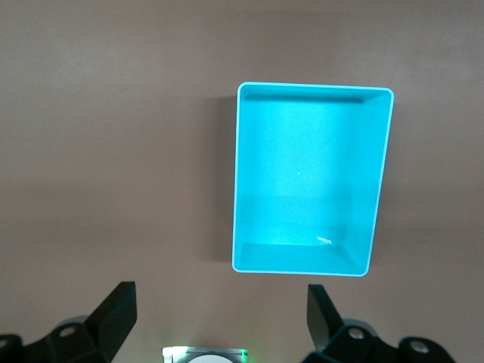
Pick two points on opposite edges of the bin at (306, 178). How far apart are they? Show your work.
Real span ≈ 26.7 cm
Edges: (235, 177), (381, 182)
Span in pixels = √((381 - 235)² + (182 - 177)²) = 146 px
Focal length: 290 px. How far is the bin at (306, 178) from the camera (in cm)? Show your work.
Depth = focal length × real span / span in pixels = 290 × 26.7 / 146 = 53.0 cm
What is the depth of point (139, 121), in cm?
56.9
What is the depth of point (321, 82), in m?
0.55
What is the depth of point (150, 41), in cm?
53.8
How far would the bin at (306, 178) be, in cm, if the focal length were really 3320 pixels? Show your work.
Depth = focal length × real span / span in pixels = 3320 × 26.7 / 146 = 607.2 cm
